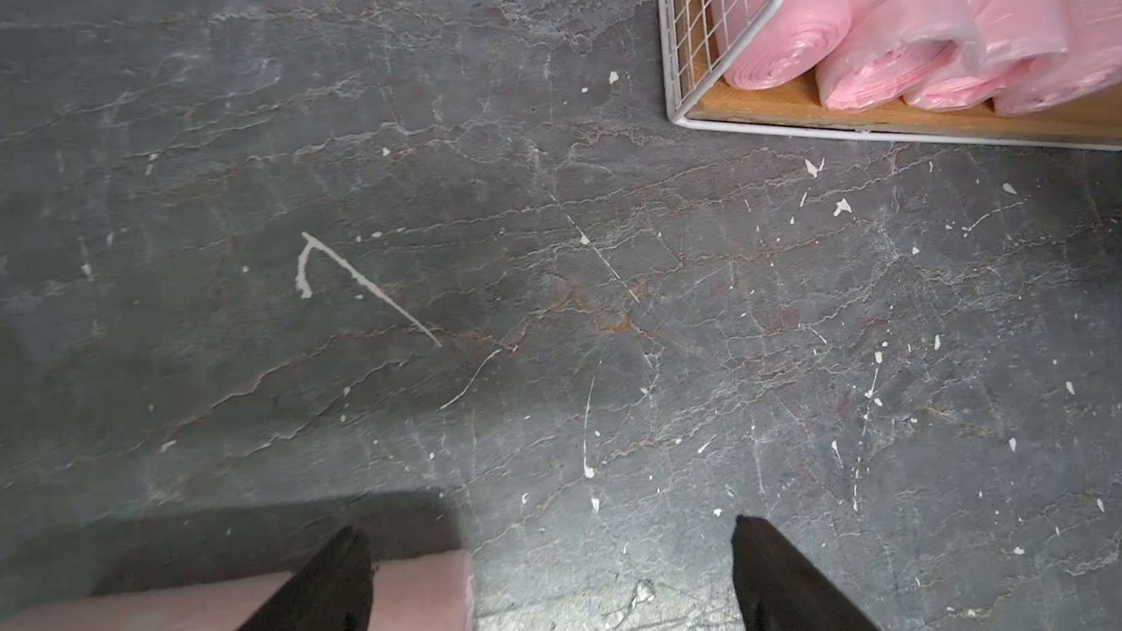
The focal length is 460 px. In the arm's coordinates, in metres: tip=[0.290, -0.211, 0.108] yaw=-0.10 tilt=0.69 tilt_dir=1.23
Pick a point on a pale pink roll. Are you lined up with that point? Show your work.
Pale pink roll: at (809, 25)
Where the gripper would land if lowered straight down: (508, 475)
Gap right in the picture ≈ 0.111 m
Gap up in the picture ≈ 0.165 m
Picture right, in the arm's axes = (cos(yaw), sin(yaw)) = (cos(-0.10), sin(-0.10)) = (0.995, -0.100)
Picture up, in the arm's axes = (-sin(yaw), cos(yaw)) = (0.100, 0.995)
Move = gap right × picture right + gap up × picture up = 0.111 × (0.995, -0.100) + 0.165 × (0.100, 0.995) = (0.127, 0.153) m
New position = tip + move = (0.290, -0.211) + (0.127, 0.153) = (0.417, -0.058) m
Distance to move = √(0.127² + 0.153²) = 0.199 m
Lined up (within 0.02 m)? 0.199 ≥ 0.02, so no
